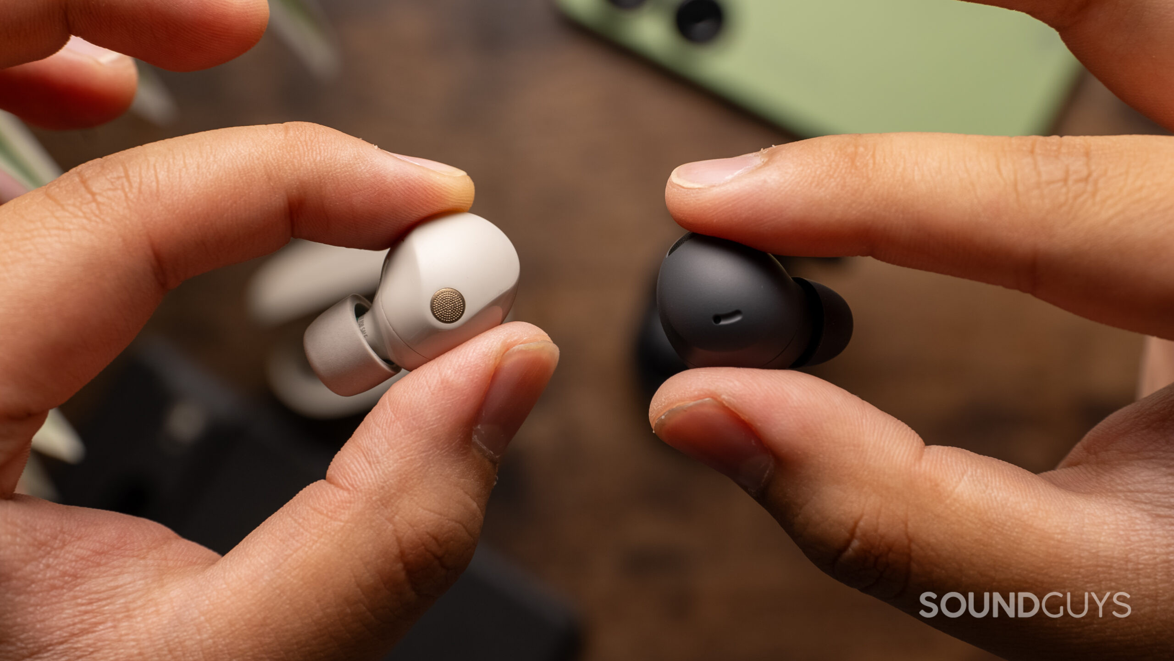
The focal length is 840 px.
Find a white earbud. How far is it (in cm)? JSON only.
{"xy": [418, 305], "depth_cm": 9.0}
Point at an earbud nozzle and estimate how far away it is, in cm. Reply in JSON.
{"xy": [345, 350], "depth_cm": 9.6}
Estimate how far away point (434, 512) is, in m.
0.091
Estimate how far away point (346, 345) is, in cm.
9.6
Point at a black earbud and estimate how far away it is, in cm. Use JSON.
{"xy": [745, 308], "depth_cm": 8.7}
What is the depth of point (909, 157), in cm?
9.1
